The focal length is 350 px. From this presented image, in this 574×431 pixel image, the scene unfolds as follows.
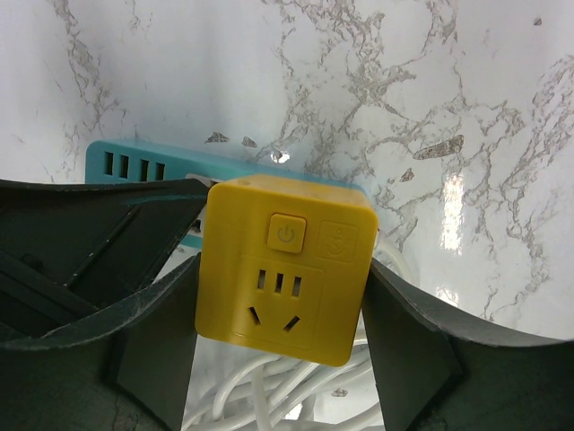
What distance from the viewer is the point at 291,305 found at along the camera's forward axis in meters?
0.12

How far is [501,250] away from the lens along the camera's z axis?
19.3 cm

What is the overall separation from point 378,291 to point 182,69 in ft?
0.55

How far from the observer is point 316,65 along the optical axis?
0.19 meters

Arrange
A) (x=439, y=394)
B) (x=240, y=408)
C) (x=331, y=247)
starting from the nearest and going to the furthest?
(x=439, y=394) → (x=331, y=247) → (x=240, y=408)

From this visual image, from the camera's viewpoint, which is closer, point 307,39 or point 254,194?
point 254,194

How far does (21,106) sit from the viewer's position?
230 millimetres

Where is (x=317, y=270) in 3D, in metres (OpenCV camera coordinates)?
(0.011, 0.019, 0.121)

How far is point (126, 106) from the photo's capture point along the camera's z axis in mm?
216

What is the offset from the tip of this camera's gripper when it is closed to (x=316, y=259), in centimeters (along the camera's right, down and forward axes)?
(1.2, -0.6, -2.9)

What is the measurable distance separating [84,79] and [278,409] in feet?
0.82

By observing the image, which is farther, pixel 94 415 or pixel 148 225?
pixel 148 225

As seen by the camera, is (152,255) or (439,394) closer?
(439,394)

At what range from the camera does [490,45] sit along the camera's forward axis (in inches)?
6.77

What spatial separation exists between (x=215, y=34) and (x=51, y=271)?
0.15 meters

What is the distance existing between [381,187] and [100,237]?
144 mm

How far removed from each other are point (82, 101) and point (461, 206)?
0.24 meters

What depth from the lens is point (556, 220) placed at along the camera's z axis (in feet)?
0.60

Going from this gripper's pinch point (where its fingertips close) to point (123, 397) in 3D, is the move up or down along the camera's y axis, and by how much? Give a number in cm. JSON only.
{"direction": "down", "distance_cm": 1.8}

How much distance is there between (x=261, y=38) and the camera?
192 mm

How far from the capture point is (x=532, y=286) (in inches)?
7.67

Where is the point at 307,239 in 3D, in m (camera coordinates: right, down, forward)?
(0.007, 0.008, 0.120)

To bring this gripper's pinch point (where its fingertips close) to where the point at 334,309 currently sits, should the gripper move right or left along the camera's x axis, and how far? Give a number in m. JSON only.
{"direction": "right", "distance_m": 0.019}

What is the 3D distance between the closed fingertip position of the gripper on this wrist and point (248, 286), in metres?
0.03

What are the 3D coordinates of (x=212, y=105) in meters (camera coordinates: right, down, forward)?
(-0.043, -0.065, 0.206)

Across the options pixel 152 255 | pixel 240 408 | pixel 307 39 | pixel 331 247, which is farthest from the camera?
pixel 240 408

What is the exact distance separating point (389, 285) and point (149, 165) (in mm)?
142
